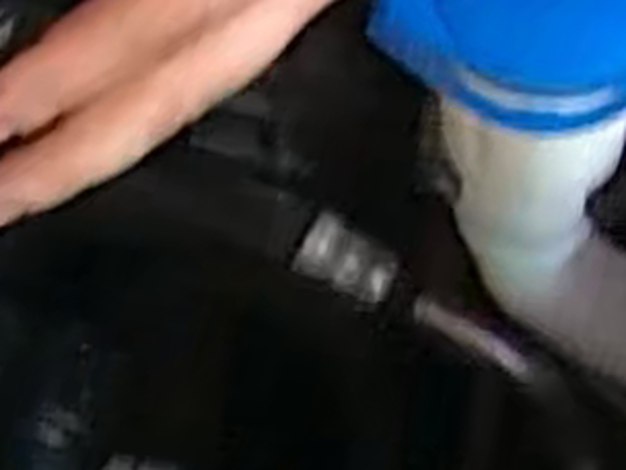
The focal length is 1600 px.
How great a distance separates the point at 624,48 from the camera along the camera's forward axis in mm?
402

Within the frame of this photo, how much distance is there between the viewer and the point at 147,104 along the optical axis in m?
0.336

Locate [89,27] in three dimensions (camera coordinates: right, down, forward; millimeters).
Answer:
(-45, -41, 318)

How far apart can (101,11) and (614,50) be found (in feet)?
0.471

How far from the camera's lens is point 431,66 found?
16.65 inches

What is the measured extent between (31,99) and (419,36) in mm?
139

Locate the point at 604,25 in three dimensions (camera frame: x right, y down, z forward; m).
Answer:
(0.072, -0.052, 0.406)

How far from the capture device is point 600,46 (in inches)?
15.94

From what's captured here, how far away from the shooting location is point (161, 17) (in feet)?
1.048

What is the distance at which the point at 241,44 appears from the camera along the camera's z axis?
339 mm

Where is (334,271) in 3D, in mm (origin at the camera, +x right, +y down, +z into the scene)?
(7, 12, 543)

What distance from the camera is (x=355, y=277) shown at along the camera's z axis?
21.32 inches

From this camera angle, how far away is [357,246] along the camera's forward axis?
1.785ft

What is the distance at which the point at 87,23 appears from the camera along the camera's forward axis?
31.8 cm
